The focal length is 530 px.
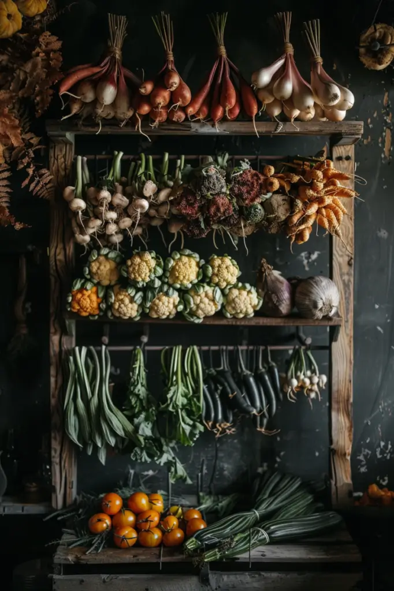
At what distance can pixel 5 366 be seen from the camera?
3266 mm

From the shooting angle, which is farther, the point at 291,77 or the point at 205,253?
the point at 205,253

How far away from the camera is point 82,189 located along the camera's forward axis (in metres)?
2.85

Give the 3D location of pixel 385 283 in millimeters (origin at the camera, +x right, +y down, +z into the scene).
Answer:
(1160, -76, 3242)

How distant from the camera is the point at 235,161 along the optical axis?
3.16 m

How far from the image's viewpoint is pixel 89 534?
282 cm

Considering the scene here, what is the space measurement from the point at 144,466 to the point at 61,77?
232 cm

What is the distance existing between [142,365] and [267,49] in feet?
6.57

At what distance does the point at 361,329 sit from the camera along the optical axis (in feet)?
10.7

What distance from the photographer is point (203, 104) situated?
2799 mm

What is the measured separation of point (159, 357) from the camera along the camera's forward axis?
128 inches

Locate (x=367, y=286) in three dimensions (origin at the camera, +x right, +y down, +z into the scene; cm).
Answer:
(105, -6, 324)

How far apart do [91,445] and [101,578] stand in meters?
0.67

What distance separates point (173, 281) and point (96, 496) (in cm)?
141

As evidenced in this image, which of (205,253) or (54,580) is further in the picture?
(205,253)

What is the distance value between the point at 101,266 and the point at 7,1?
1409 mm

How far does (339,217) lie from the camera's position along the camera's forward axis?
9.22 feet

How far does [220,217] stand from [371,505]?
1.82m

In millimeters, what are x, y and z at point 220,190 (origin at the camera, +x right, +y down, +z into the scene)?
(123, -536, 2693)

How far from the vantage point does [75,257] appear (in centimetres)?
322
